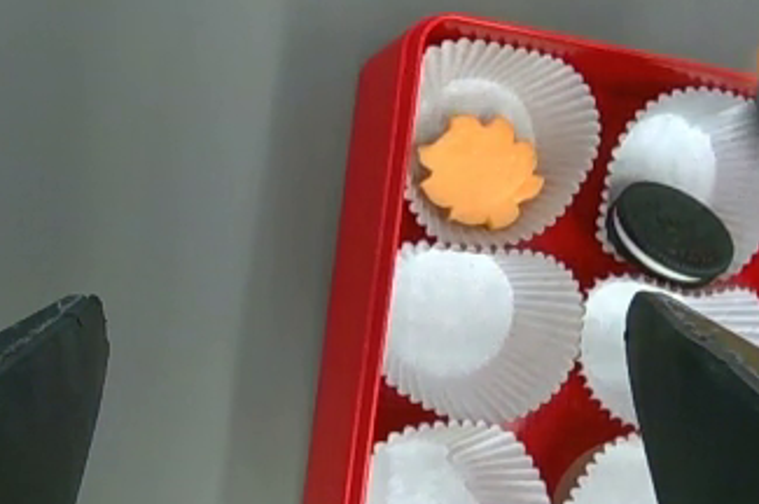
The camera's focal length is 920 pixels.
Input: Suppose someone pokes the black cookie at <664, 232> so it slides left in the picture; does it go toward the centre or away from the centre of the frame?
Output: toward the centre
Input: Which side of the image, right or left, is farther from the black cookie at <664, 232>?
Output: left
